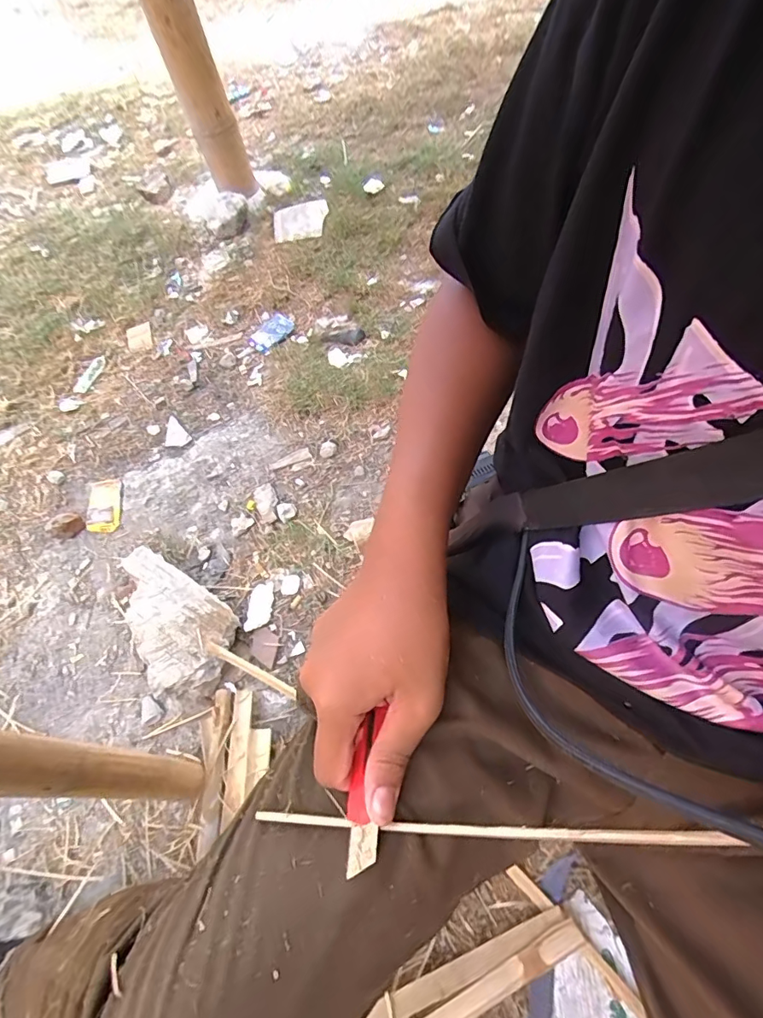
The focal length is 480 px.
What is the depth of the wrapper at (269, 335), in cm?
113.1
